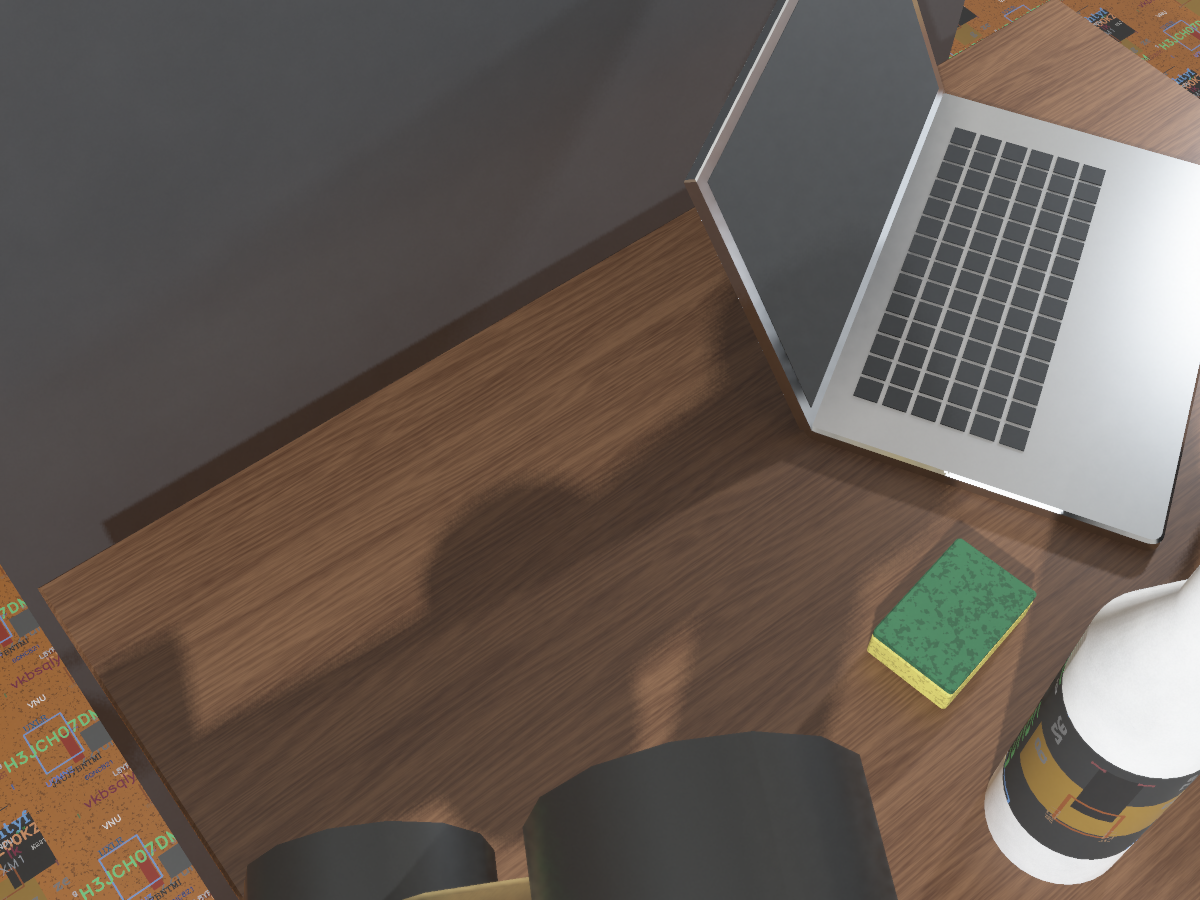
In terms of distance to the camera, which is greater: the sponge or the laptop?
The laptop
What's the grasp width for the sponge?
2.2 in
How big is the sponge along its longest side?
3.5 in
